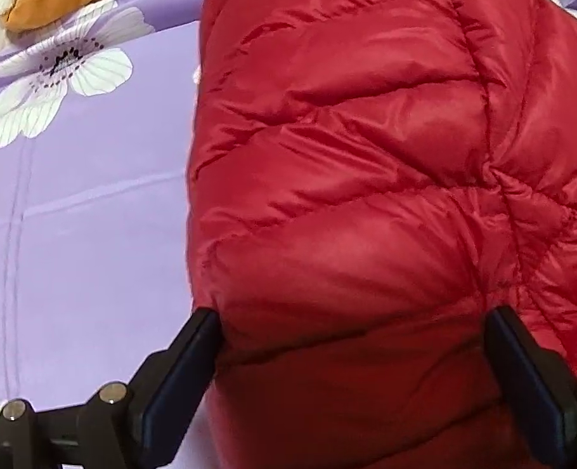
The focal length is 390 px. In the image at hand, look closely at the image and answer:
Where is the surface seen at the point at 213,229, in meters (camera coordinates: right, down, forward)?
(-0.021, -0.001, 0.110)

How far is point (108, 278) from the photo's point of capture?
0.736 ft

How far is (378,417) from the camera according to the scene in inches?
3.49

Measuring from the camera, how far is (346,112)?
102 mm

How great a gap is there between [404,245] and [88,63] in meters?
0.418

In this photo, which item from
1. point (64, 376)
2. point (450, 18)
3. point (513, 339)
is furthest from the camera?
point (64, 376)

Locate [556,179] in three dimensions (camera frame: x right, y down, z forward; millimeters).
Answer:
(78, -15, 93)

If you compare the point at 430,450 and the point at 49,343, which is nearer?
the point at 430,450

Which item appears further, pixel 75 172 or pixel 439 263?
pixel 75 172

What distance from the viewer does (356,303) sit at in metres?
0.093

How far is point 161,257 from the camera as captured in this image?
229mm

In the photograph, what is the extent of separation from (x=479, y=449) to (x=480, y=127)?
0.089m

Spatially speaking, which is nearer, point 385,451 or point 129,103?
point 385,451

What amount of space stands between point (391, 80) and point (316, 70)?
0.073 feet

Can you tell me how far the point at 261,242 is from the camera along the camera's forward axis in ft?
0.330

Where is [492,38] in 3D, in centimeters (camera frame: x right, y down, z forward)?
(6.1, -6.0, 9.6)

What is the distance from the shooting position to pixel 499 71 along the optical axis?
0.311 ft

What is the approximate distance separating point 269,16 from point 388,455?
0.457 ft

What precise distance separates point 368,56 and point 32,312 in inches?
9.80

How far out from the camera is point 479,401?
0.287 ft

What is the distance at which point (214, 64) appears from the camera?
132mm

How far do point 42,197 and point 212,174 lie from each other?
236 mm

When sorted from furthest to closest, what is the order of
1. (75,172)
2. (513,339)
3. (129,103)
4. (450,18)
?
(129,103) > (75,172) > (450,18) > (513,339)
